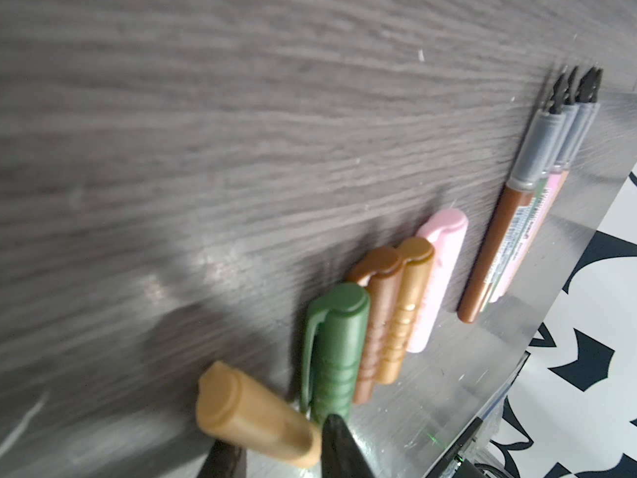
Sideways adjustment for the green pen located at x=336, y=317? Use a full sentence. The horizontal offset in the image from the tool tip to the green pen located at x=336, y=317 is 15 millimeters to the right.
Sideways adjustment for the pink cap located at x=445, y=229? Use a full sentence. The horizontal offset in the image from the tool tip to the pink cap located at x=445, y=229 is 56 millimeters to the right.
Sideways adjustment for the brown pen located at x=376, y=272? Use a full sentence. The horizontal offset in the image from the tool tip to the brown pen located at x=376, y=272 is 28 millimeters to the right.
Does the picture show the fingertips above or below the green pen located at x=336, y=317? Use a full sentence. The fingertips appear below the green pen located at x=336, y=317 in the picture.
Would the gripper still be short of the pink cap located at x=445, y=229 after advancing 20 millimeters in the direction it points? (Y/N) Y.
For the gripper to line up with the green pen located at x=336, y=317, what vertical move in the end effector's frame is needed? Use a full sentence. Seen from the wrist camera, the green pen located at x=336, y=317 sits off the gripper axis vertically, at 33 millimeters up.
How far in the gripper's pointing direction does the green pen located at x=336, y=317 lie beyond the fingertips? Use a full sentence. For the fingertips to be even with the green pen located at x=336, y=317, the arm must advance 9 millimeters.
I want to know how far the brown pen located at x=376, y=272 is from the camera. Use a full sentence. The z-distance from the camera to the brown pen located at x=376, y=272 is 95 millimeters.
